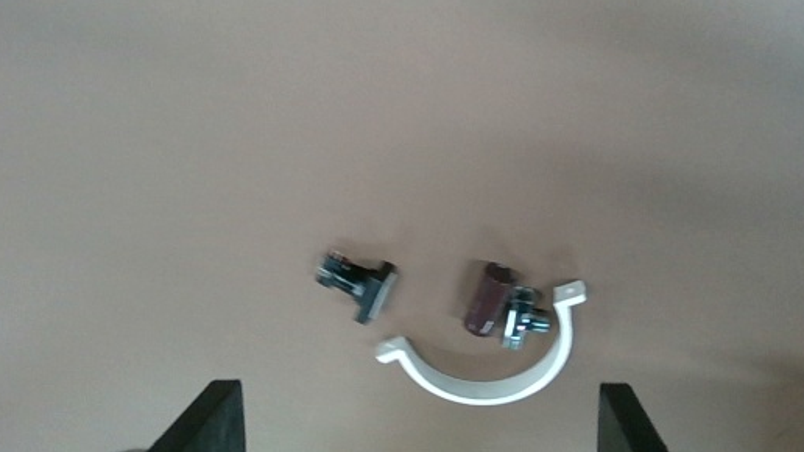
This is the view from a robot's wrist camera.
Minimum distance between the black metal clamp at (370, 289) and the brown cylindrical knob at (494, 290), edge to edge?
6.9 cm
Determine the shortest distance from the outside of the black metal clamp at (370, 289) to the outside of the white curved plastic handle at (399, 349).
3.8 cm
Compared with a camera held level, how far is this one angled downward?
62°
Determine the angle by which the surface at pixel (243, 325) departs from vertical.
90°
